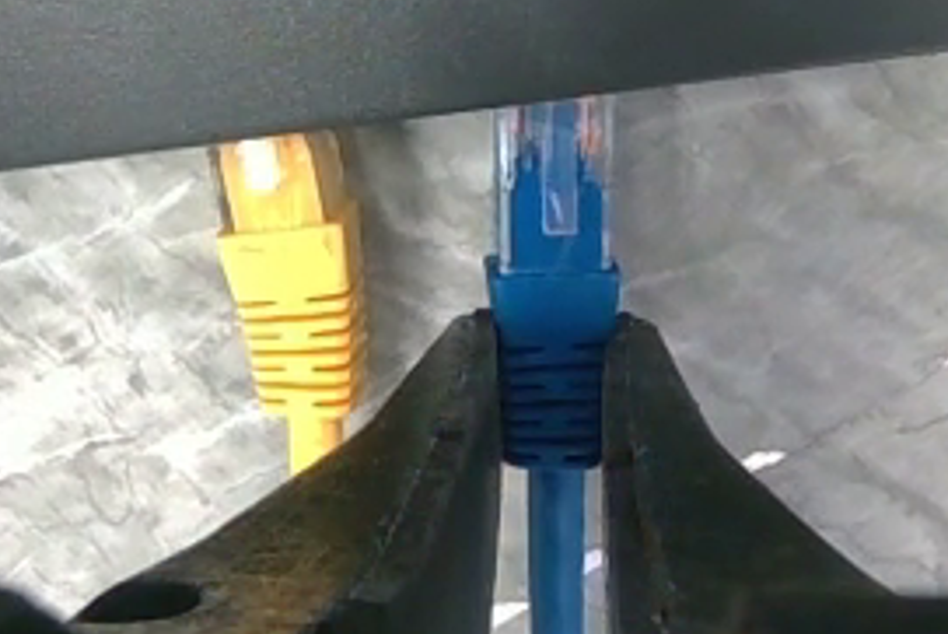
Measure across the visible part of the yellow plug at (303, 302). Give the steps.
Real size ≈ 1.2 cm
Edges: (239, 307), (361, 299)
Size in pixels = sqrt((361 - 239)^2 + (307 - 299)^2) = 122 px
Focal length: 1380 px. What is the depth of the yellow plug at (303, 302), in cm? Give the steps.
Depth = focal length * real size / size in pixels = 1380 * 1.2 / 122 = 13.6 cm
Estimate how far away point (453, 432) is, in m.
0.107
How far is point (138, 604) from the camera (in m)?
0.073
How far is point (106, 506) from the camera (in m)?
0.171
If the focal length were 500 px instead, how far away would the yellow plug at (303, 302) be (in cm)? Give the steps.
Depth = focal length * real size / size in pixels = 500 * 1.2 / 122 = 4.9 cm
